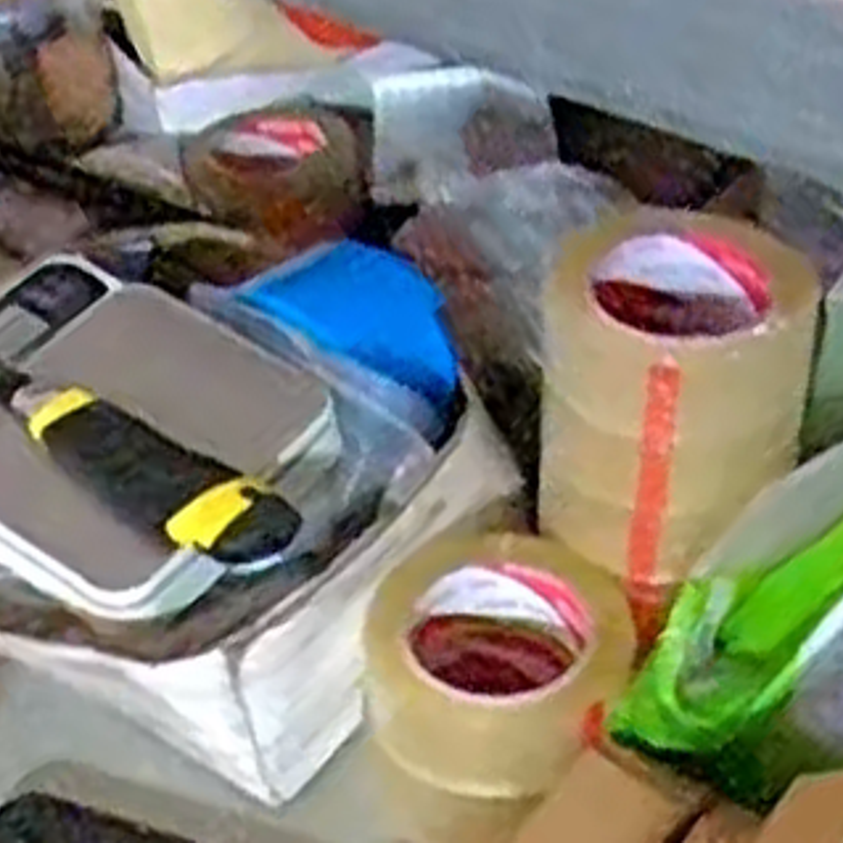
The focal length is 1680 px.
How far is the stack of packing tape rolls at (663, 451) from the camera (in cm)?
73.3
